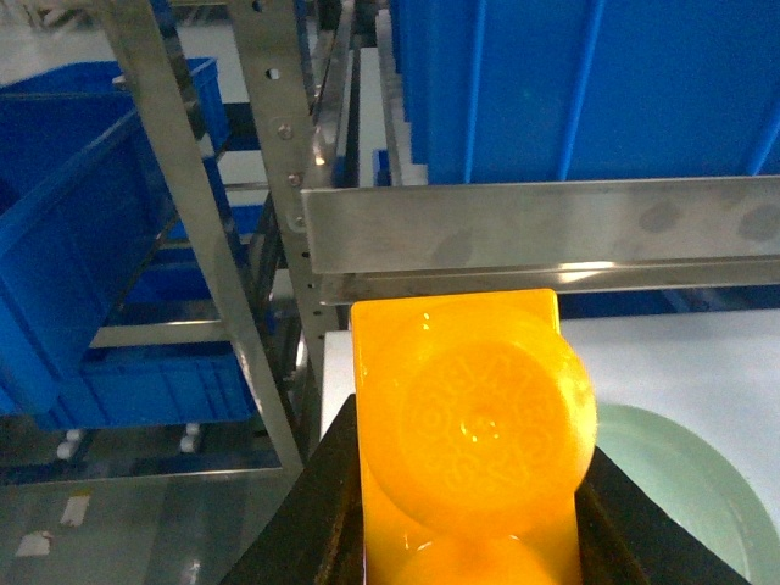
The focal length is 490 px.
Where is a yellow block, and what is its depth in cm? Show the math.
Position in the image: (473, 414)
Opposite edges: (358, 448), (594, 435)
Span in the image = √((594 - 358)² + (448 - 435)²) = 236 px
Actual span ≈ 3.2 cm
Distance = focal length × actual span / span in the image = 490 × 3.2 / 236 = 6.6 cm
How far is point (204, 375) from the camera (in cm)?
84.6
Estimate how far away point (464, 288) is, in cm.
37.8
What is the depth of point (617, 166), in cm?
33.2
